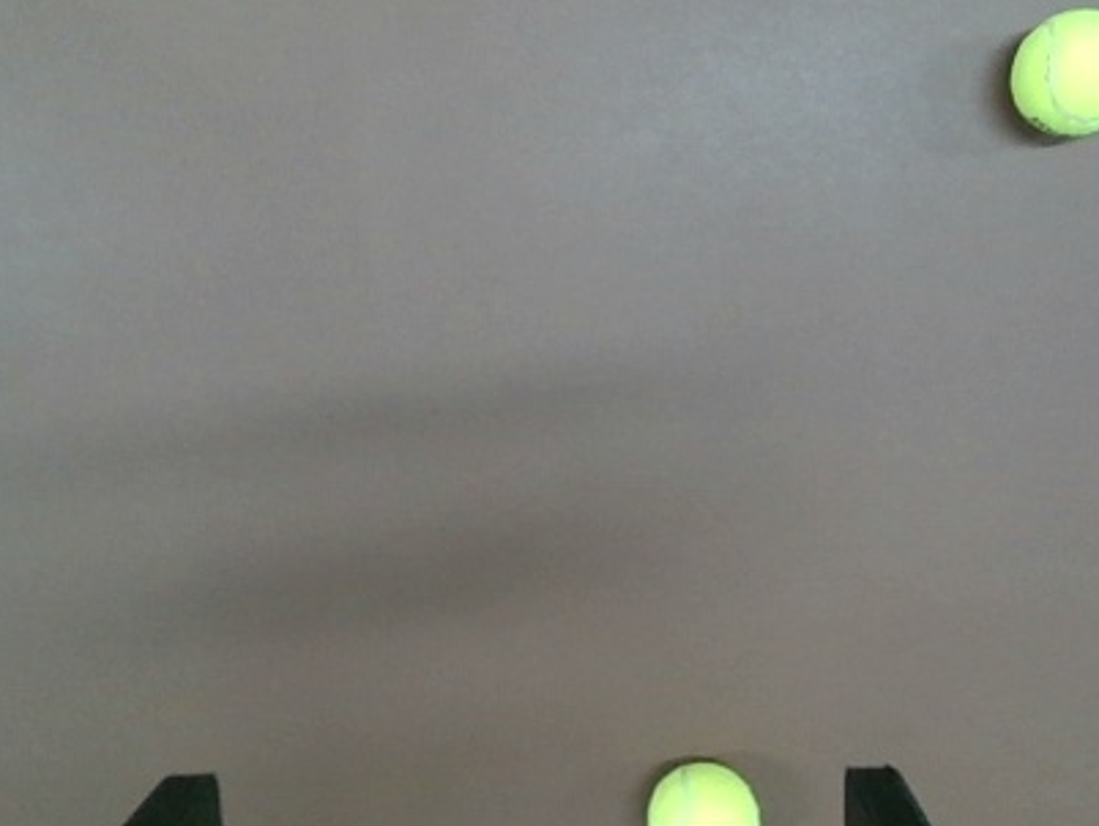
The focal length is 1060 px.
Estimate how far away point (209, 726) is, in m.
0.689
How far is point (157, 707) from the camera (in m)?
0.688
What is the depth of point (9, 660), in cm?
68.6
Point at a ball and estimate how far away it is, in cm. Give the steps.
Location: (1081, 61)
Opposite edges: (1077, 9), (1077, 135)
Size in pixels = 135 − 9 = 126 px
True size ≈ 6.5 cm
Depth = focal length × true size ÷ size in pixels = 1060 × 6.5 ÷ 126 = 54.7 cm
